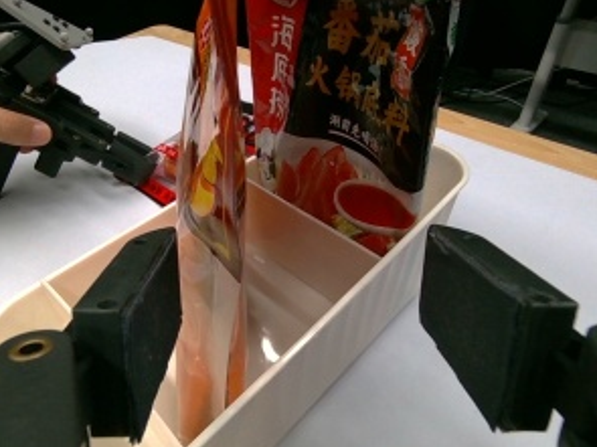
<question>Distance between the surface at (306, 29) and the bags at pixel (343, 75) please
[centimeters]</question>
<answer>Around 3.4 centimeters.</answer>
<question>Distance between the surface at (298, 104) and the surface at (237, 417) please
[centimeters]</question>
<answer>Around 16.6 centimeters.</answer>
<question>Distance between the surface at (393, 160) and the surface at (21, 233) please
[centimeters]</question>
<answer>Around 29.1 centimeters.</answer>
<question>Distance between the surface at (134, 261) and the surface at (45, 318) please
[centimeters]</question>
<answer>Around 18.2 centimeters.</answer>
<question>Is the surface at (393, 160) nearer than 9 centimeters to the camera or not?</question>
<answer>no</answer>
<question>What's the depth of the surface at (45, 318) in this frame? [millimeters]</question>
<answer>It's 223 millimeters away.</answer>
